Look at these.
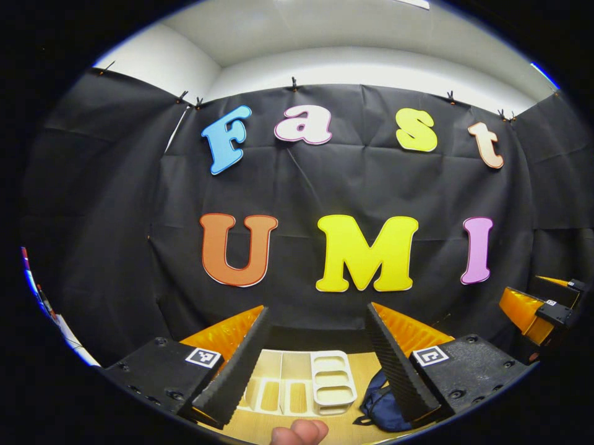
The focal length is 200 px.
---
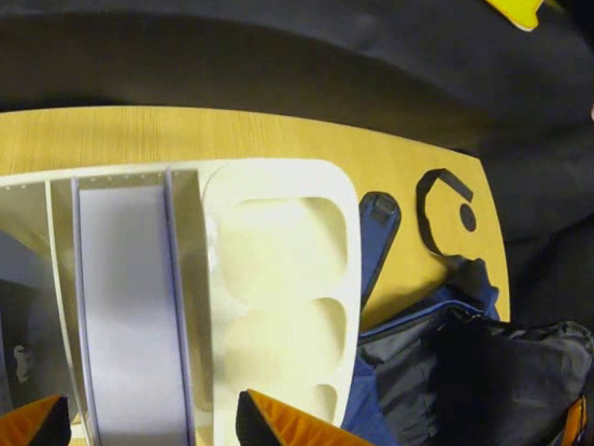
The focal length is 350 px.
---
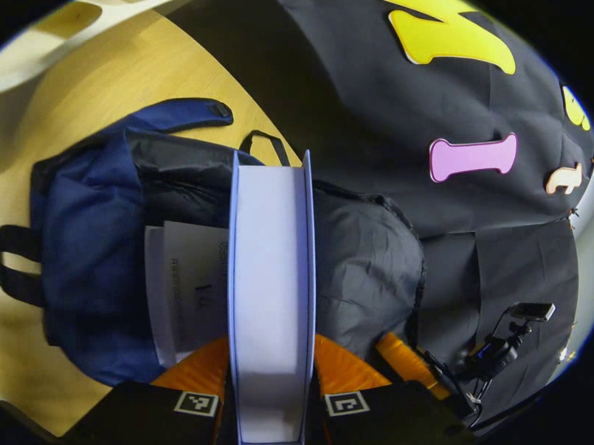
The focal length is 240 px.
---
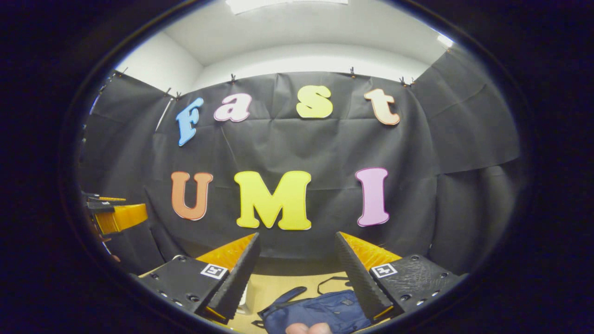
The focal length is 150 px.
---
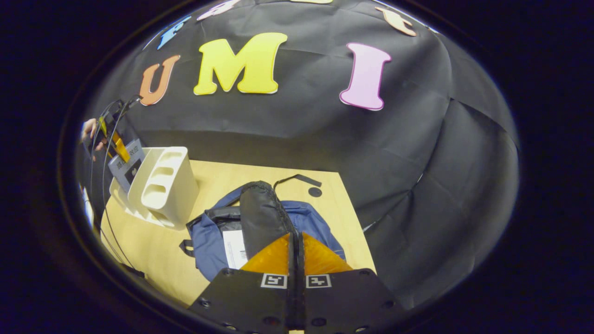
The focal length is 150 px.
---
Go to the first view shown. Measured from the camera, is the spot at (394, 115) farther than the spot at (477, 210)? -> Yes.
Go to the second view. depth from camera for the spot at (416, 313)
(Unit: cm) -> 36.0
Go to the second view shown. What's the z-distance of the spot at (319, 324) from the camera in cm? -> 19.3
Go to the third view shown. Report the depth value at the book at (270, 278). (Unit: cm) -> 10.7
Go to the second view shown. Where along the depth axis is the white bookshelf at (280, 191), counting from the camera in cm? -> 17.8
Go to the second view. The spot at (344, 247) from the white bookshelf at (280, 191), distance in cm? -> 5.4
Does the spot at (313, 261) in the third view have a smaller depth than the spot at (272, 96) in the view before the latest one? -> Yes.
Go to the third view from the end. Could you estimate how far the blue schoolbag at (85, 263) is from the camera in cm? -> 12.2
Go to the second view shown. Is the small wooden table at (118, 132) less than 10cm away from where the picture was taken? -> No.
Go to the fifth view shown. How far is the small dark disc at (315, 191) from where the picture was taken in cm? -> 60.3
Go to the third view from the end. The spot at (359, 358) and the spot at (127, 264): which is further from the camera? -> spot at (127, 264)
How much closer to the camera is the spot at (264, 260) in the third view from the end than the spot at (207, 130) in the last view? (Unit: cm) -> 43.6
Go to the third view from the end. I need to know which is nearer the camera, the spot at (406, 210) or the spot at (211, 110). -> spot at (211, 110)
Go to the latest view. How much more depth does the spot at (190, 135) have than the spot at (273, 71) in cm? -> 16.9
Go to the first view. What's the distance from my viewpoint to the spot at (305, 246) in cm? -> 64.6
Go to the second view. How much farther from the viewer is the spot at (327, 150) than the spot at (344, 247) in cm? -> 25.6
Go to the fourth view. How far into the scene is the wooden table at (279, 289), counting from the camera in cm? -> 57.0
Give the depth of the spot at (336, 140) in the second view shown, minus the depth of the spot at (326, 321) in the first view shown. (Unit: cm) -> -13.5
